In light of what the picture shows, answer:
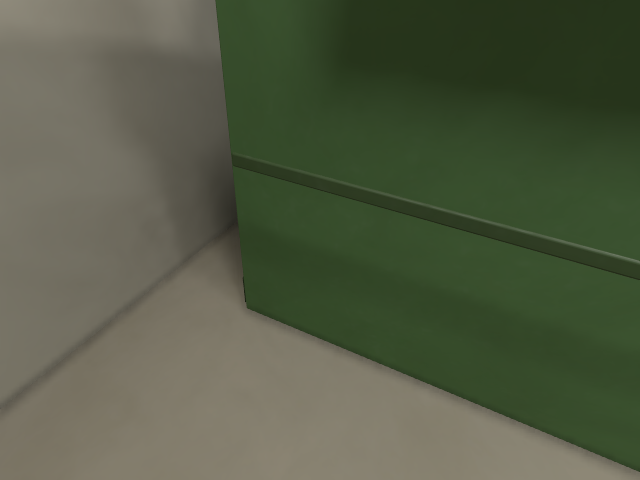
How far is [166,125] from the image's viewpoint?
91.9cm

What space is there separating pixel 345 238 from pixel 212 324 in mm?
687

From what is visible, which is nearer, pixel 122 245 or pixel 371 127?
pixel 371 127

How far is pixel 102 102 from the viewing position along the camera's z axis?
0.712 m

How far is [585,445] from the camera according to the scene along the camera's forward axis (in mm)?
790

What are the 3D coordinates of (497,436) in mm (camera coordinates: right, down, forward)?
(580, 642, 803)

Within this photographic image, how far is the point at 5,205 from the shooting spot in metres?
0.594

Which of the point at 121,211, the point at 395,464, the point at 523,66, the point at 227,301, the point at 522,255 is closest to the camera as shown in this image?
the point at 523,66

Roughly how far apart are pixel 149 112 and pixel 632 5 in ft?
3.708

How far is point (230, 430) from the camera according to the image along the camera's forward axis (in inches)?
28.83

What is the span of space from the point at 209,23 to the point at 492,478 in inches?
71.53

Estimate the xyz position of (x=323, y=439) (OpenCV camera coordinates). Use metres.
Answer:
(0.011, 0.603, 0.742)

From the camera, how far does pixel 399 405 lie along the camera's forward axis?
840 millimetres

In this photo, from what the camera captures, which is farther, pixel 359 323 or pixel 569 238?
pixel 359 323

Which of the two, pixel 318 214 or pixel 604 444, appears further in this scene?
pixel 604 444

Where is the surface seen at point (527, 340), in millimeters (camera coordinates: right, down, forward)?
(548, 266, 649)

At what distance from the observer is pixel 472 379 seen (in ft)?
2.649

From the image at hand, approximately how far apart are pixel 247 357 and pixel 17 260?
2.294 feet

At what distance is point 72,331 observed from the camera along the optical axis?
82.9 centimetres

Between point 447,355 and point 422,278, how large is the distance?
0.325 meters

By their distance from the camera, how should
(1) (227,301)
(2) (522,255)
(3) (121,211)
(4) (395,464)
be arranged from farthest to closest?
(1) (227,301)
(3) (121,211)
(4) (395,464)
(2) (522,255)

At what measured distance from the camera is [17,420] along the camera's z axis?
693 millimetres

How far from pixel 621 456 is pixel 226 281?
4.972 ft
